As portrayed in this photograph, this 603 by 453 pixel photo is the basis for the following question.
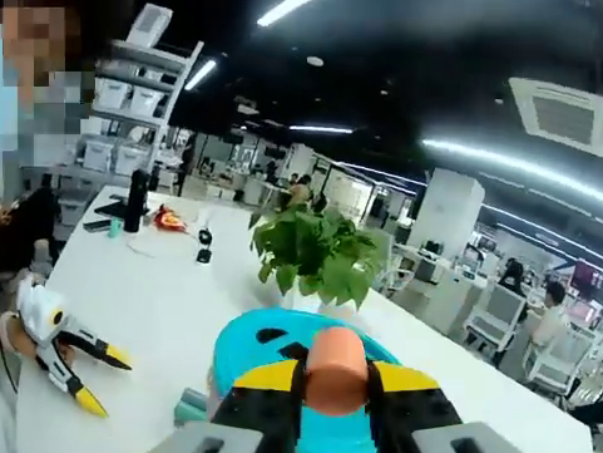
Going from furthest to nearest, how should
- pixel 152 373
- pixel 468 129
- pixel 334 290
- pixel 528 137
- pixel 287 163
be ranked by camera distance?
pixel 287 163, pixel 468 129, pixel 528 137, pixel 334 290, pixel 152 373

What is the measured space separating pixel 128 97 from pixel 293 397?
2.693m

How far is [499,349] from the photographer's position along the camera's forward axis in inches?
72.38

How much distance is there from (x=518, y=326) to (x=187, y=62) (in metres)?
4.057

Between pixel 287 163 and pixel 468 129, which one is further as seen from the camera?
pixel 287 163

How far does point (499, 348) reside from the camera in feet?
6.055

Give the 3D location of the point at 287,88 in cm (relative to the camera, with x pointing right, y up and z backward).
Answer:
(-28.5, 242.6, -417.9)

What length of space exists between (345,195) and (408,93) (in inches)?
148.67

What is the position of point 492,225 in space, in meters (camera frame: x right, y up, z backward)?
(4.258, 0.102, -4.803)

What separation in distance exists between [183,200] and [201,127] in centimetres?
108.0

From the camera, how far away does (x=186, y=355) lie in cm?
40.7

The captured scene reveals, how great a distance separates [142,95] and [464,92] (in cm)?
321.6

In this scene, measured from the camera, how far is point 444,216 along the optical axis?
4727mm

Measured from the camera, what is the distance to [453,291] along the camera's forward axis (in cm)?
280.0

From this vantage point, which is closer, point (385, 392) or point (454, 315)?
point (385, 392)

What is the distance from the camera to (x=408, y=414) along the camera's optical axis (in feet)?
0.196

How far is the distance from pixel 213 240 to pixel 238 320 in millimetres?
885

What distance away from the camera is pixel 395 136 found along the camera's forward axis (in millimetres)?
4544

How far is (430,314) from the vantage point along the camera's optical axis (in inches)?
118.31

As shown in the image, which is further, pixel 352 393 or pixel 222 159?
pixel 222 159

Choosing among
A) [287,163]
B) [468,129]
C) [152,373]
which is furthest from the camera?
[287,163]

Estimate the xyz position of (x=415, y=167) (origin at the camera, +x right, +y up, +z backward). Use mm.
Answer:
(2554, 1376, -5477)

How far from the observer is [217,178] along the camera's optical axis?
669.8 centimetres
